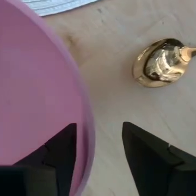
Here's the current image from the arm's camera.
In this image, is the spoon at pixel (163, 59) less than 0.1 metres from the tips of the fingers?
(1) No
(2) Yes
2
